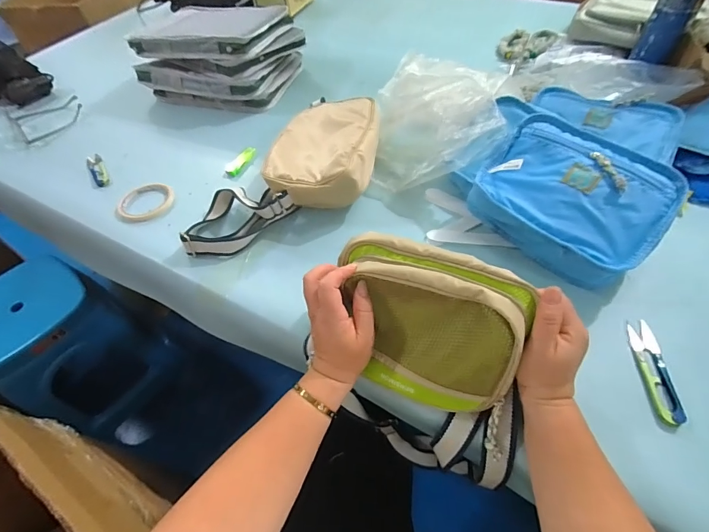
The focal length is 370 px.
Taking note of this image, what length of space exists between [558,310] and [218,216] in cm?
51.4

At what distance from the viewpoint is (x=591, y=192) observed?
44.3cm

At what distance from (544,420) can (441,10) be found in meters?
1.291

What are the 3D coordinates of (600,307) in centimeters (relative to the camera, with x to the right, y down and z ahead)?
(31.8, 5.4, 47.3)

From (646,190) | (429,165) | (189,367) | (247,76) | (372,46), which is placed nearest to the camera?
(646,190)

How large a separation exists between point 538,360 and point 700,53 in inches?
26.03

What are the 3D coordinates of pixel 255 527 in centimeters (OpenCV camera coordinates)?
(-8.5, 22.5, 31.4)

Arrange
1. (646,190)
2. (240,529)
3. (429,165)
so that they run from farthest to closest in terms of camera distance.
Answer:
1. (429,165)
2. (646,190)
3. (240,529)

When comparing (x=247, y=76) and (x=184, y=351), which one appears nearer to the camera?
(x=247, y=76)

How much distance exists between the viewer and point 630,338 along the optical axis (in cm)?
43.8

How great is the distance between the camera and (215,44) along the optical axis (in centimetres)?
73.0

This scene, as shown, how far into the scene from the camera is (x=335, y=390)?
385 mm

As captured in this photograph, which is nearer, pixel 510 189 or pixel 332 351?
pixel 332 351

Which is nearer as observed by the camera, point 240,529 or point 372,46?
point 240,529

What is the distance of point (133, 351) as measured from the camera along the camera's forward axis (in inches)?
43.10

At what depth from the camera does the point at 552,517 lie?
0.326 m

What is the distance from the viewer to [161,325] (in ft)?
3.737

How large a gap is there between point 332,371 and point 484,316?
166 mm

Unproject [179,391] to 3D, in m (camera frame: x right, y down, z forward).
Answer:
(-0.571, 0.409, 1.189)

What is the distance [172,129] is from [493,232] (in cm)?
68.0

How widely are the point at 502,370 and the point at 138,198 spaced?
0.642m

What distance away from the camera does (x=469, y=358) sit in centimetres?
35.2

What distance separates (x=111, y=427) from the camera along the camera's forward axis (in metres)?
1.046
